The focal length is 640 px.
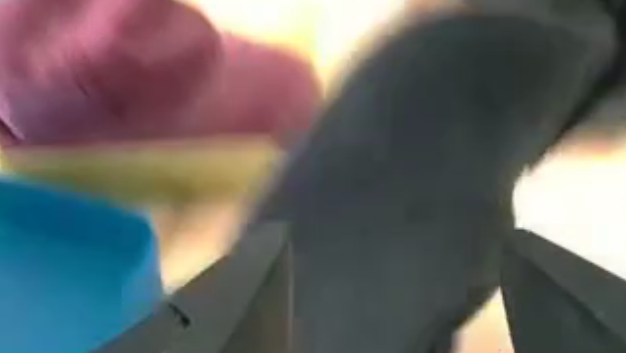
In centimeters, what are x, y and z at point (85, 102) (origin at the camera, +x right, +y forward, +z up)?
(-14.0, 39.9, 4.6)

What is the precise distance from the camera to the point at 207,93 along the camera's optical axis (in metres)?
0.43

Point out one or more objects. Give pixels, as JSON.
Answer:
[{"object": "hat", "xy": [401, 236]}]

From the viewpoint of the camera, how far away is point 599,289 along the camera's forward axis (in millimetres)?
80

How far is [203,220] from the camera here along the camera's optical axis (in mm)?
449

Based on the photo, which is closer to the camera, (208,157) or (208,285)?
(208,285)

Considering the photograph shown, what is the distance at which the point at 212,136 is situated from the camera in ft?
1.42

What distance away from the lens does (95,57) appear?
385mm

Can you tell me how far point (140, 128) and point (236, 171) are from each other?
0.07 metres

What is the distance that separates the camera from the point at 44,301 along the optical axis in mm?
420

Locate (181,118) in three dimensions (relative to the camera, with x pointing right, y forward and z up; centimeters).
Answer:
(-8.7, 42.6, 3.9)

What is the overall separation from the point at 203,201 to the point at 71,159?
9.2 cm

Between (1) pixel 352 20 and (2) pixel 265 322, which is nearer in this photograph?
(2) pixel 265 322

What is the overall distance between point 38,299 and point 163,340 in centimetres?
39.3

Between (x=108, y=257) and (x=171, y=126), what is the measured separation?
0.10 metres

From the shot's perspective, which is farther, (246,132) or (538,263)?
(246,132)

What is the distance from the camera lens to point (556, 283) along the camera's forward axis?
0.08m

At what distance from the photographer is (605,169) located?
457 millimetres
